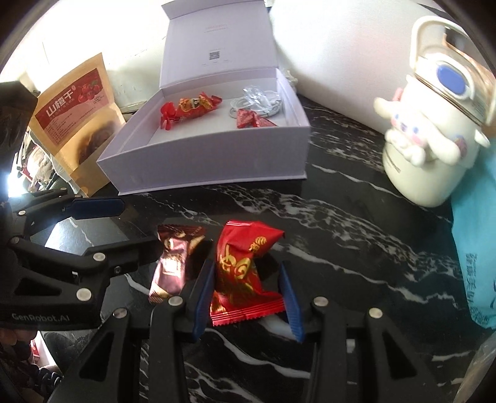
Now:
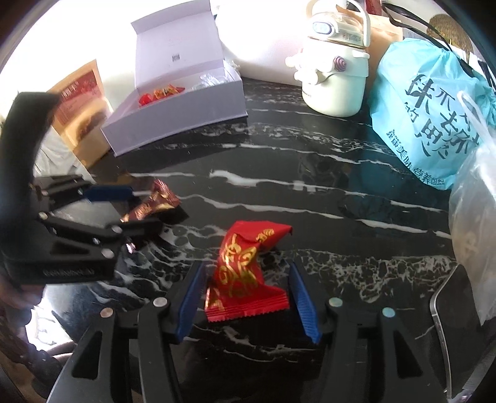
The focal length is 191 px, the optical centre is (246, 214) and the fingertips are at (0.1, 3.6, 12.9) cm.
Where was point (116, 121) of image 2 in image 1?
[115, 155]
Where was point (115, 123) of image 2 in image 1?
[114, 158]
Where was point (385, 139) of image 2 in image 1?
[460, 255]
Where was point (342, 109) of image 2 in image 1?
[430, 200]
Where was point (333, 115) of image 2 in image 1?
[416, 202]
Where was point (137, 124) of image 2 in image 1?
[146, 163]
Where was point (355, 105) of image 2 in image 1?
[444, 197]
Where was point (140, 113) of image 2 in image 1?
[150, 150]
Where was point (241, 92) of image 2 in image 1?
[303, 143]
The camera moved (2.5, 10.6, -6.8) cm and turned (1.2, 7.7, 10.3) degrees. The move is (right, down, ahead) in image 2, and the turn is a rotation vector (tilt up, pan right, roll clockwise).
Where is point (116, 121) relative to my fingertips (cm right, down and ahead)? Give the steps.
Same point in image 1: (115, 155)
Lens distortion: too large to triangulate
Estimated depth ≈ 20.3 cm
Right of the camera ≈ -18.9 cm
Down from the camera ≈ -13.5 cm
From the fingertips = (right, down, depth) − fingertips = (-18.9, -13.5, 20.3) − (0.1, 3.6, 12.9) = (-19.0, -17.1, 7.4) cm
Between the fingers? no
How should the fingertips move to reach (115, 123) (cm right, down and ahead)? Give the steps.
Same point in image 1: (114, 158)
Lens distortion: too large to triangulate
Estimated depth ≈ 20.6 cm
Right of the camera ≈ -19.2 cm
Down from the camera ≈ -13.3 cm
From the fingertips = (right, down, depth) − fingertips = (-19.2, -13.3, 20.6) − (0.1, 3.6, 12.9) = (-19.3, -16.9, 7.7) cm
Between the fingers? no
